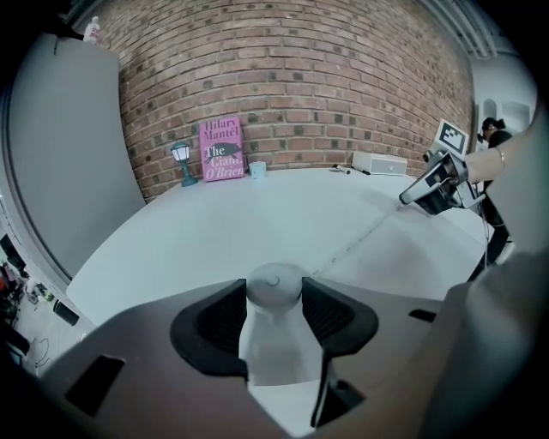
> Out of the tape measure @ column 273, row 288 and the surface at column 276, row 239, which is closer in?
The tape measure @ column 273, row 288
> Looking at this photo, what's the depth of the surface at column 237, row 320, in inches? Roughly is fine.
3 in
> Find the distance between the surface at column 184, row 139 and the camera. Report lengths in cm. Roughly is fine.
44 cm
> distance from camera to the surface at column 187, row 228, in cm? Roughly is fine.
23 cm
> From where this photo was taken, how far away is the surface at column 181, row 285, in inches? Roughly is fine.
5 in
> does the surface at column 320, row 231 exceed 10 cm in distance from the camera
Yes
